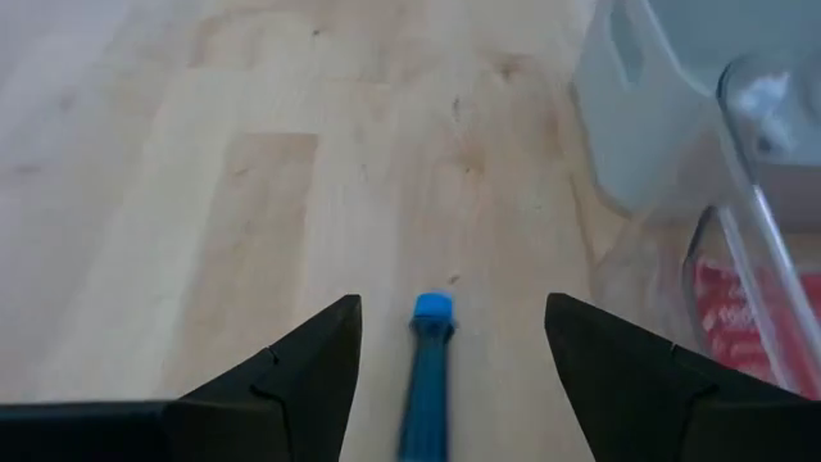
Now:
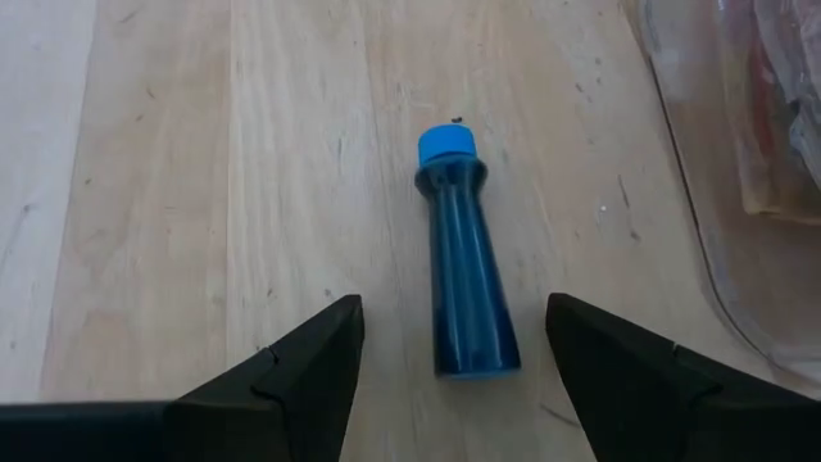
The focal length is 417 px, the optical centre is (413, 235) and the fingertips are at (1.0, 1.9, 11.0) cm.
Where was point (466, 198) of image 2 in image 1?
[438, 347]
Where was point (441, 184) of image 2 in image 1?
[424, 334]
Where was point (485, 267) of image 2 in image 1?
[440, 398]
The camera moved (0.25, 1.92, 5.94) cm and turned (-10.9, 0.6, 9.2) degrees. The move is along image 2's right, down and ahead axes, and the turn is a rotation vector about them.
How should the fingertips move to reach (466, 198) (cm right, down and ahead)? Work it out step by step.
Same point in image 1: (438, 347)
Lens distortion: small
With the camera's turn undone = (438, 347) rotated by (10.9, -0.6, -9.2) degrees = (444, 261)
Disparity in y = 261 - 198 = 63 px
Pixels from centre = 261 - 235 = 26 px
Depth = (focal length · move down - pixels from centre · move ahead) / disparity = (417 · 1.92 - 26 · 5.94) / 63 = (800.64 - 154.44) / 63 = 646.2 / 63 = 10.3 cm
Right of the camera = (x - centre x) · depth / focal length = (466 - 413) · 10.3 / 417 = 1.3 cm
Down from the camera = (y - centre y) · depth / focal length = (198 - 235) · 10.3 / 417 = -0.9 cm
From the fingertips = (right, down, depth) - fingertips = (1.3, -0.9, 10.3) - (1.0, 1.9, 11.0) = (0.3, -2.8, -0.7) cm
Between the fingers? no
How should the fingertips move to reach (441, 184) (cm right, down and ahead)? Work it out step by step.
Same point in image 1: (424, 334)
Lens distortion: small
With the camera's turn undone = (424, 334) rotated by (10.9, -0.6, -9.2) degrees = (428, 251)
Disparity in y = 251 - 184 = 67 px
Pixels from centre = 251 - 235 = 16 px
Depth = (focal length · move down - pixels from centre · move ahead) / disparity = (417 · 1.92 - 16 · 5.94) / 67 = (800.64 - 95.04) / 67 = 705.6 / 67 = 10.5 cm
Right of the camera = (x - centre x) · depth / focal length = (441 - 413) · 10.5 / 417 = 0.7 cm
Down from the camera = (y - centre y) · depth / focal length = (184 - 235) · 10.5 / 417 = -1.3 cm
From the fingertips = (right, down, depth) - fingertips = (0.7, -1.3, 10.5) - (1.0, 1.9, 11.0) = (-0.3, -3.2, -0.5) cm
Between the fingers? no
